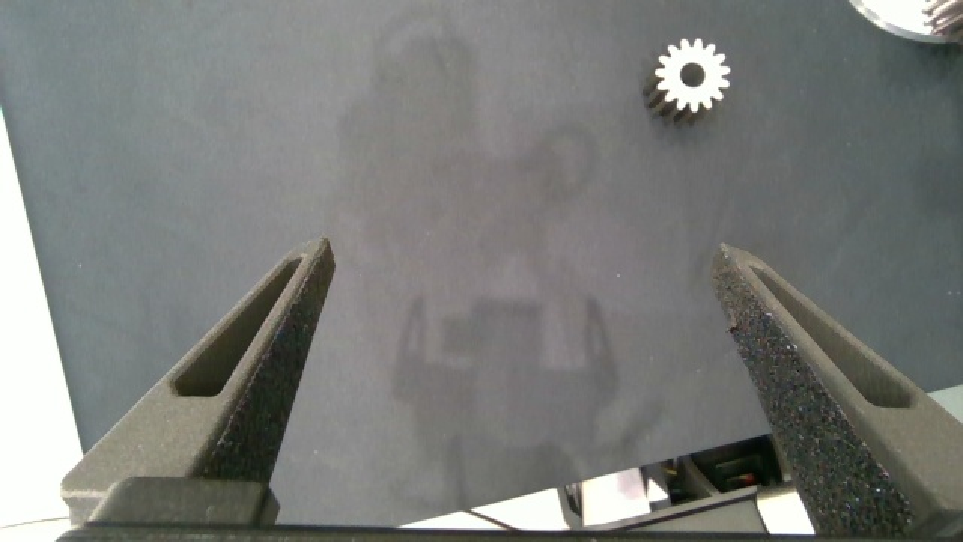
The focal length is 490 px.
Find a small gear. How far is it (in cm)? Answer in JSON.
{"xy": [686, 83], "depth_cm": 29.3}
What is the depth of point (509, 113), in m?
0.305
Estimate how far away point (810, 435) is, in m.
0.085
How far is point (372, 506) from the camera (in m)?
0.296
